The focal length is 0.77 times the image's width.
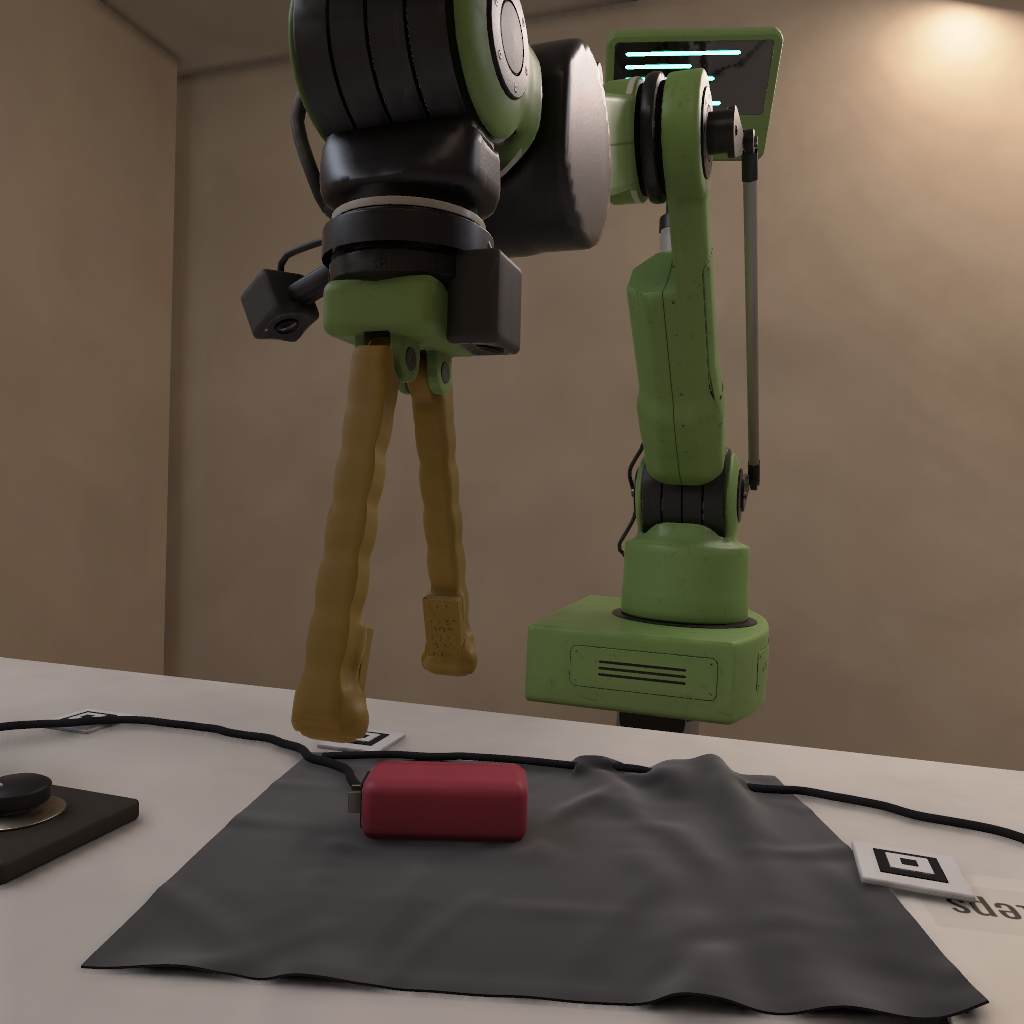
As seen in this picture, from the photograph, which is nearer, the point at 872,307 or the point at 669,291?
the point at 669,291

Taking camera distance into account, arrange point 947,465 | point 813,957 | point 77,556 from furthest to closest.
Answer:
point 77,556 → point 947,465 → point 813,957

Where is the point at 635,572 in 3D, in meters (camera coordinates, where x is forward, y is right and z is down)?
(1.108, 0.172, 0.084)

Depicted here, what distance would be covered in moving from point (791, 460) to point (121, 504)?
188.8 centimetres

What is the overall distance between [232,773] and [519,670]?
5.192 feet

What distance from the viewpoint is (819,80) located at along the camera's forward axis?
200.8 cm

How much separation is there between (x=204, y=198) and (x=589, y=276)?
131.5 cm

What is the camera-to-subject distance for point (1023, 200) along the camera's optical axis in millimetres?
1873

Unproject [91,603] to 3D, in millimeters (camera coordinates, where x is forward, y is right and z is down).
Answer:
(2245, -1186, 258)

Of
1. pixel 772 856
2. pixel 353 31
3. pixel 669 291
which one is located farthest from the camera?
pixel 669 291

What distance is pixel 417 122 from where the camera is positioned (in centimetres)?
30.7

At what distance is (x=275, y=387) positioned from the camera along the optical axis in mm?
2490

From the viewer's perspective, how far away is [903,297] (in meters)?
1.95

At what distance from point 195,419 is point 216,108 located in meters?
1.00

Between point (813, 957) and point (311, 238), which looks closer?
point (813, 957)

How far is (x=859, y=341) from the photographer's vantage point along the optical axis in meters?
1.98

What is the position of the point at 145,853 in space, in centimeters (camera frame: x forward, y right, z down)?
(54.5, -25.1, 23.4)

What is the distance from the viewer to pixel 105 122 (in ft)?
7.35

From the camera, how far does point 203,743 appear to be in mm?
789

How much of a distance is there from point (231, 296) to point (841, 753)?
2316 mm

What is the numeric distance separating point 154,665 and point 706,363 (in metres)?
2.15

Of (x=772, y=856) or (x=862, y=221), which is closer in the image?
(x=772, y=856)

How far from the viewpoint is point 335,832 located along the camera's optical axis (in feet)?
1.92
